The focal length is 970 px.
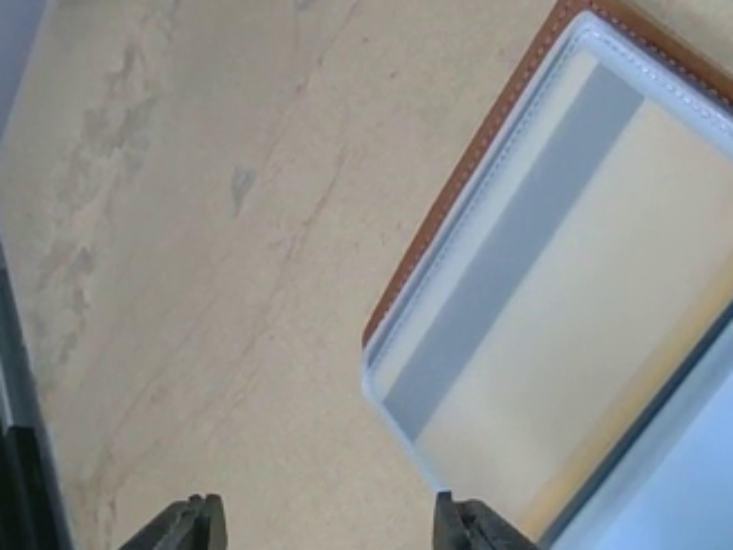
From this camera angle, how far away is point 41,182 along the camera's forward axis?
54.6cm

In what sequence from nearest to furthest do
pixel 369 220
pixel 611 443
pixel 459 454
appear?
pixel 611 443, pixel 459 454, pixel 369 220

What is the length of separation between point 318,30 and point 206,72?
0.269ft

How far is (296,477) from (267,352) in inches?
1.73

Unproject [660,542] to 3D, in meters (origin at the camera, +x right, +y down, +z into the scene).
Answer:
(0.048, 0.044, 0.159)

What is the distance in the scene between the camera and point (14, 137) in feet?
2.02

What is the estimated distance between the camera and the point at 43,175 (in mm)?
542

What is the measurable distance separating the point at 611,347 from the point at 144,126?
29.9 centimetres

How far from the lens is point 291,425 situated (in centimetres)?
28.4

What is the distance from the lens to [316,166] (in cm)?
29.8

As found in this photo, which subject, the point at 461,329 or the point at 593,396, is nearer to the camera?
the point at 593,396

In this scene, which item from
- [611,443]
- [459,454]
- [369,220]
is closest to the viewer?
[611,443]

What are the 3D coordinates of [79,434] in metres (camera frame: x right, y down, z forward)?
(-0.128, 0.071, 0.426)

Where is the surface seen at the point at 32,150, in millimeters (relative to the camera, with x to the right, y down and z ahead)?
(-198, -73, 570)

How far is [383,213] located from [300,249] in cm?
4.1

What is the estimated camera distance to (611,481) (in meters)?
0.17

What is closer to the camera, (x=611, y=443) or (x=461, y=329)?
(x=611, y=443)

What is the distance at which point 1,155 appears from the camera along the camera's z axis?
630mm

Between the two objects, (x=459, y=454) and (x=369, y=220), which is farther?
(x=369, y=220)

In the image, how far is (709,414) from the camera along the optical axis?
0.513 ft

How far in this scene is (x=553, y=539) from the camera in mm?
180

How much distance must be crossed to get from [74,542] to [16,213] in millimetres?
243

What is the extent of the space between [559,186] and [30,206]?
1.429 ft
